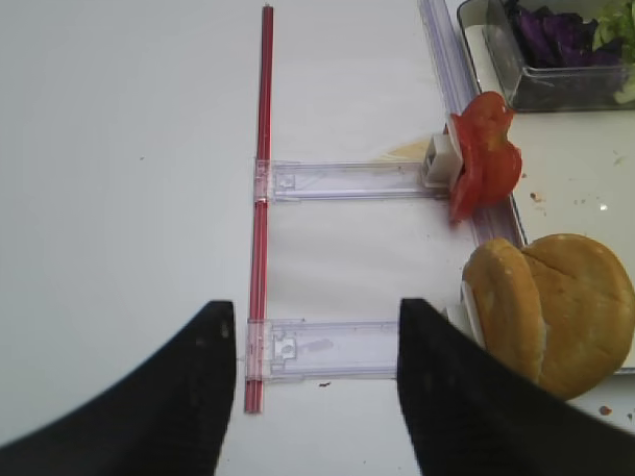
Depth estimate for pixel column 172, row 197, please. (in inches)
15.6
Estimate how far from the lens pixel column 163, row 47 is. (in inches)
19.3
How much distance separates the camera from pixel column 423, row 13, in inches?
20.3
